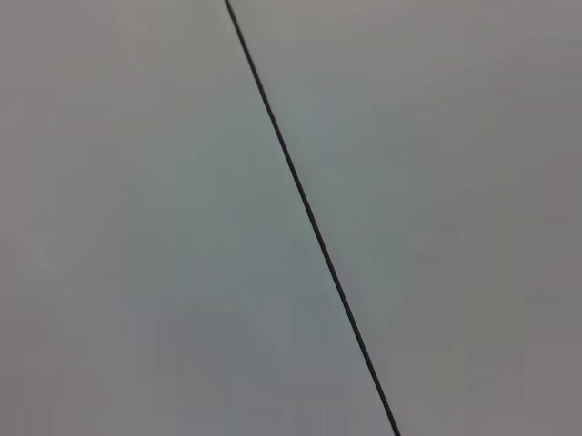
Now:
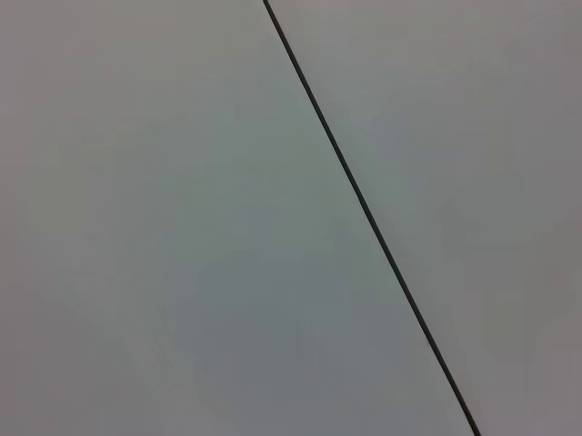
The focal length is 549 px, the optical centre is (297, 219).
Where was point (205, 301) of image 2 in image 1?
[158, 301]
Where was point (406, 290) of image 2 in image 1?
[346, 302]
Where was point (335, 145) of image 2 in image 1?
[291, 164]
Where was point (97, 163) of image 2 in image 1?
[63, 164]
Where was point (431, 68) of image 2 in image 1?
[384, 100]
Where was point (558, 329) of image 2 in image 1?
[480, 346]
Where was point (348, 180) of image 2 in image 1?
[301, 197]
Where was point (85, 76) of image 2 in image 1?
[57, 79]
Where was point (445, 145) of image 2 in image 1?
[391, 172]
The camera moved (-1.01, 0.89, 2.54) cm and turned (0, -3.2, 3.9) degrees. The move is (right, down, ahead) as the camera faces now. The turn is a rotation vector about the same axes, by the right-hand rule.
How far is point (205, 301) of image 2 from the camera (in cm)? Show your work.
In image 1: (158, 301)
Lens distortion: small
Corrected for the turn = (158, 301) rotated by (0, 3.2, -3.9) degrees = (196, 308)
Shift in x = 196 - 205 = -9 px, too small to triangulate
Estimated depth ≈ 35.2 cm
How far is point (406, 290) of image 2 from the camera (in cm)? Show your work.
In image 1: (346, 302)
Lens distortion: small
Corrected for the turn = (346, 302) rotated by (0, 3.2, -3.9) degrees = (383, 298)
Shift in x = 383 - 406 = -23 px
Pixels from centre = 383 - 297 = 86 px
Depth = (focal length · move right - pixels from centre · move ahead) / shift = (549 · (-1.01) - 86 · 2.54) / (-23) = (-554.49 - 218.44) / (-23) = -772.93 / (-23) = 33.6 cm
